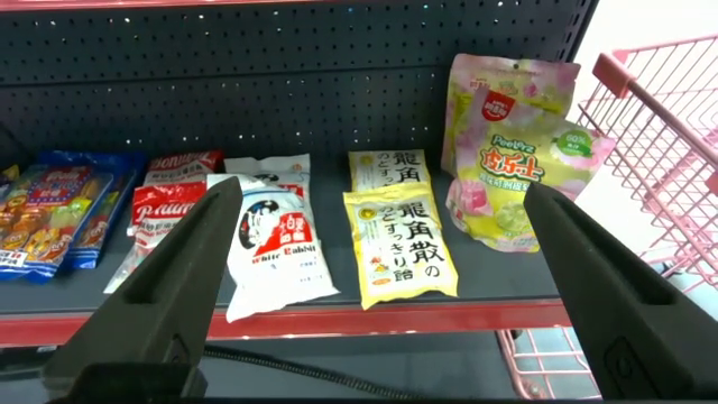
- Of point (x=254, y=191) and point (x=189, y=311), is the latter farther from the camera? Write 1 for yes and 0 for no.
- 0
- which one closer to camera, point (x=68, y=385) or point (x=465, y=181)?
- point (x=68, y=385)
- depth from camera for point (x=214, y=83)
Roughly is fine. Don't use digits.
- forty-seven centimetres
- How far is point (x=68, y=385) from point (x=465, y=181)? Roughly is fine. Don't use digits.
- forty-two centimetres
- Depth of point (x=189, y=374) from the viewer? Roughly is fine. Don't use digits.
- six centimetres
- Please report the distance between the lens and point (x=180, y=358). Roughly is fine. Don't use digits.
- eight centimetres
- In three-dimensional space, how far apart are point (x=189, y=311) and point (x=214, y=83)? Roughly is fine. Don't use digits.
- forty-four centimetres
